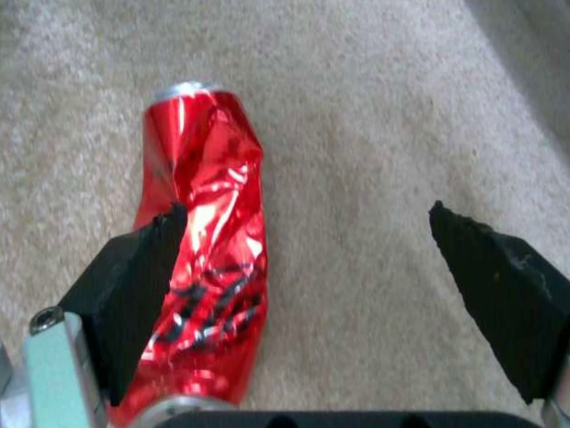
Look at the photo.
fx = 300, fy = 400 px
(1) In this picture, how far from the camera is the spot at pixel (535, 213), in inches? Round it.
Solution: 10 inches
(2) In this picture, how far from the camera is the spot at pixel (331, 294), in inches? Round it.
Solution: 8 inches
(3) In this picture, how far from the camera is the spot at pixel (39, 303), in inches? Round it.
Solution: 6 inches
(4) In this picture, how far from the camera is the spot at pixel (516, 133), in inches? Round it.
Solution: 11 inches
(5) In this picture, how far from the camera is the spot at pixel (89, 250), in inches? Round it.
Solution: 7 inches
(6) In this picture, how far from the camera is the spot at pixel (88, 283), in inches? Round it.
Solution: 3 inches
